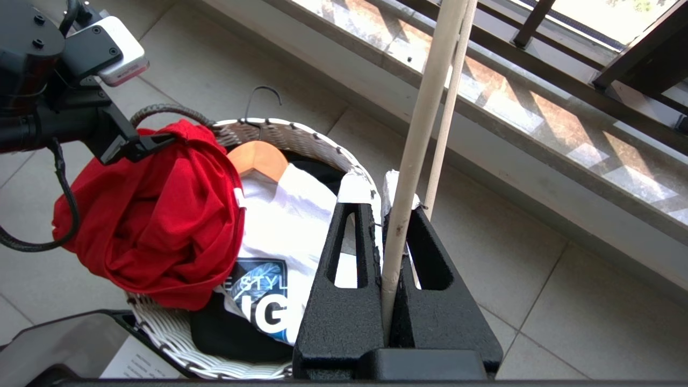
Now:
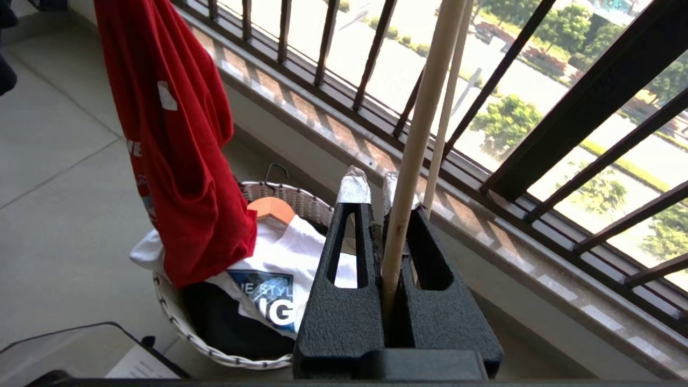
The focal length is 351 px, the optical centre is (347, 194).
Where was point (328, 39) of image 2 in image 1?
out of view
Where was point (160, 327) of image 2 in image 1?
hidden
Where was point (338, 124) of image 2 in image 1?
[360, 1]
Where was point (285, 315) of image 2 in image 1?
[275, 318]
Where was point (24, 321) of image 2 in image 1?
[70, 277]
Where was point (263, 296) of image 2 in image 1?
[246, 293]
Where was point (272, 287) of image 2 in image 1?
[259, 278]
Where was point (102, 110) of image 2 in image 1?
hidden
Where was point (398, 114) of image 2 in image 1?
out of view
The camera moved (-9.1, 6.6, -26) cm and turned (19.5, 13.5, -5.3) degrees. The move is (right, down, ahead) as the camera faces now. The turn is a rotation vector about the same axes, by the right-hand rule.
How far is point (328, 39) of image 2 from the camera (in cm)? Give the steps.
Same point in image 1: out of view, so can't triangulate
Estimated depth ≈ 82.6 cm
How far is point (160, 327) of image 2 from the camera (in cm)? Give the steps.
Same point in image 1: hidden, so can't triangulate
Estimated depth ≈ 84.2 cm
